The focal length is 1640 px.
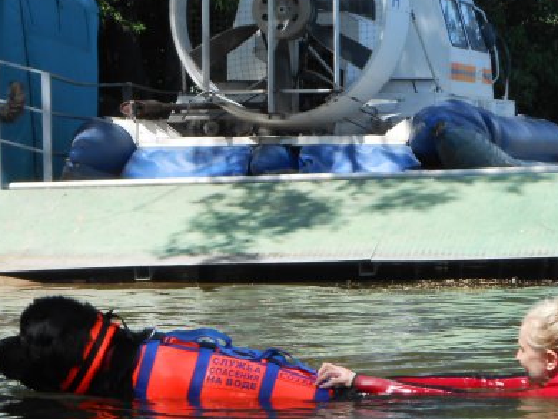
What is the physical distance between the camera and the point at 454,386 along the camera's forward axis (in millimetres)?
6986

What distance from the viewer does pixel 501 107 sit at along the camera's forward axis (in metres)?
22.9

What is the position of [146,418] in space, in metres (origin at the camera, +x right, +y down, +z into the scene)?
(-0.53, 0.84, 6.54)

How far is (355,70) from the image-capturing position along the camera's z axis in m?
19.5

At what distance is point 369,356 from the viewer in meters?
8.59

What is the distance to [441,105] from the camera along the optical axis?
18.2m

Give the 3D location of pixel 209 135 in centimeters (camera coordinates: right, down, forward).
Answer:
(-81, -87, 1924)

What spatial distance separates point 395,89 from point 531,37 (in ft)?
36.1

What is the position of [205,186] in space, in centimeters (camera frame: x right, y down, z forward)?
(-71, -22, 1587)

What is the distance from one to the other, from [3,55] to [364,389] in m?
14.3

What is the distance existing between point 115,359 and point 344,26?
44.0 feet

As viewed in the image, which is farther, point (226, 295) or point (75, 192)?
point (75, 192)

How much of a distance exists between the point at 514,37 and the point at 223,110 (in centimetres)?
1151

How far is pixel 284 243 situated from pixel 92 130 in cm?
481

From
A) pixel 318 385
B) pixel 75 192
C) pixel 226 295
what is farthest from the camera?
pixel 75 192

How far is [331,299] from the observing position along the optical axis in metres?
12.1

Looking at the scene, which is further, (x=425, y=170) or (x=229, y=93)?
(x=229, y=93)

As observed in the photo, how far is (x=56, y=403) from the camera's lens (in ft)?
22.7

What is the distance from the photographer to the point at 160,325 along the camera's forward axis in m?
9.99

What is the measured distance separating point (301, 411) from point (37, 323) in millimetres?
1125

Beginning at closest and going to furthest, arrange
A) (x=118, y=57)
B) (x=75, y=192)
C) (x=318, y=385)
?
1. (x=318, y=385)
2. (x=75, y=192)
3. (x=118, y=57)

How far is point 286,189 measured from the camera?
15654 mm

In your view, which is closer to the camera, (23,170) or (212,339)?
(212,339)
